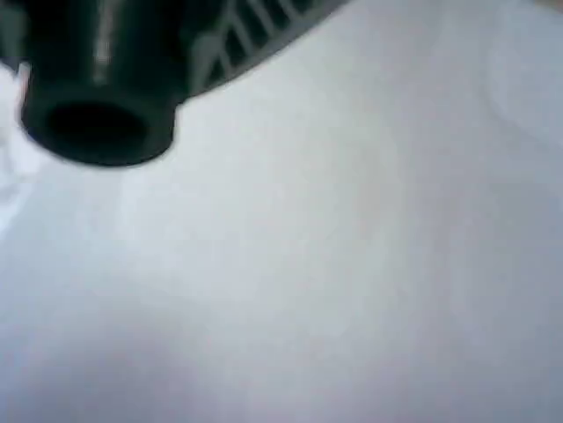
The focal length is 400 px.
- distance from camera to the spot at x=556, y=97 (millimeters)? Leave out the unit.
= 160
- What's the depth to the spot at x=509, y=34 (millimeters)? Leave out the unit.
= 150
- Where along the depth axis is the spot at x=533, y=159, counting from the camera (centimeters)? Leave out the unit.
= 17
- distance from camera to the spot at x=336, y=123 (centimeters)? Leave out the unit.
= 17
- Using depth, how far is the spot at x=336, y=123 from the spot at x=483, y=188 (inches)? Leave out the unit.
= 3
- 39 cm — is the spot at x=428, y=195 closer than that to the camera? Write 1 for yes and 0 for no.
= 1
